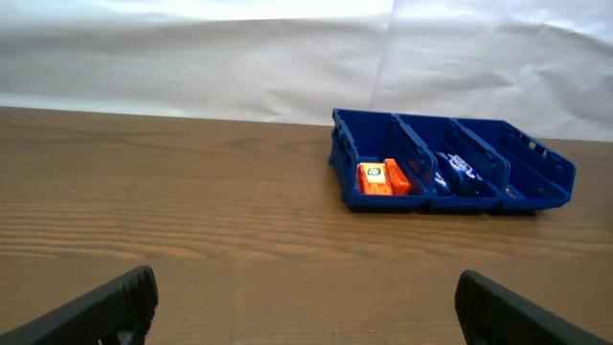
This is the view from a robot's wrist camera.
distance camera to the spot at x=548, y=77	60.4 cm.
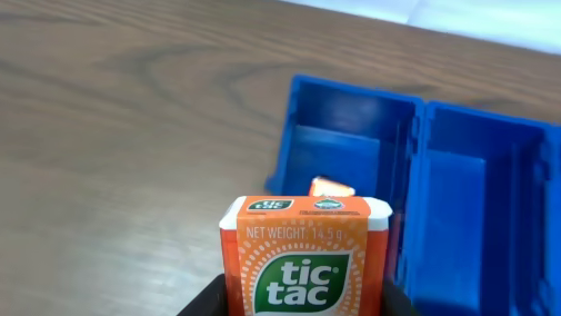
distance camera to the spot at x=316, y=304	7.8 cm.
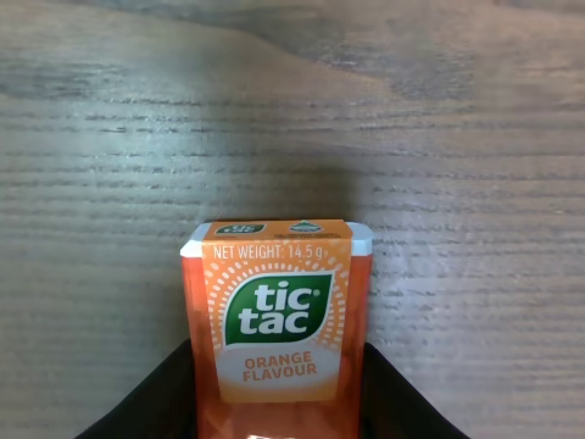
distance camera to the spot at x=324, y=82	8.6 cm.
